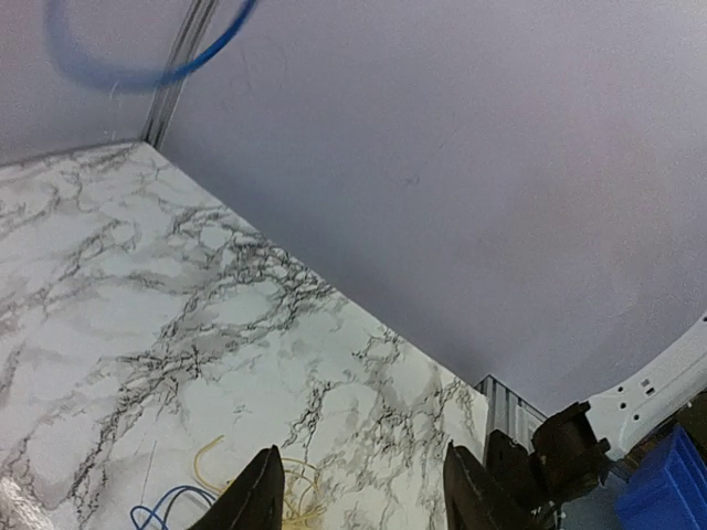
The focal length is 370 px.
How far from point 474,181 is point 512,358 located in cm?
27.4

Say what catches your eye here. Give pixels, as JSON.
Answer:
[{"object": "blue bin", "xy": [663, 491]}]

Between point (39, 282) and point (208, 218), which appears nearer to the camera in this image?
point (39, 282)

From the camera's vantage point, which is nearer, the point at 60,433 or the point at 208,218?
the point at 60,433

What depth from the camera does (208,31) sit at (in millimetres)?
500

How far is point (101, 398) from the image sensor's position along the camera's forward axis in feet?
0.760

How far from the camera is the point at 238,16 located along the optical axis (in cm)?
47.6

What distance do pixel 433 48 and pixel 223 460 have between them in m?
0.508

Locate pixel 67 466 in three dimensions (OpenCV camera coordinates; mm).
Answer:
(-201, 134, 178)

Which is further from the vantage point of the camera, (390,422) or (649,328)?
(649,328)

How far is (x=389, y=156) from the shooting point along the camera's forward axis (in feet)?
1.604

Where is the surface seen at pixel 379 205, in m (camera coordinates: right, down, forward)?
(0.027, -0.093, 0.518)

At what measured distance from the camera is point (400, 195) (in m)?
0.505

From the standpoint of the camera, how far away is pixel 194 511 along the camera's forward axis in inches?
8.26

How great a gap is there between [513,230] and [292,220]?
327 mm

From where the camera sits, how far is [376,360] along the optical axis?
0.447 m

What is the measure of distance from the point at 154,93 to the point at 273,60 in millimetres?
233

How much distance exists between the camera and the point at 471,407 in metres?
0.468
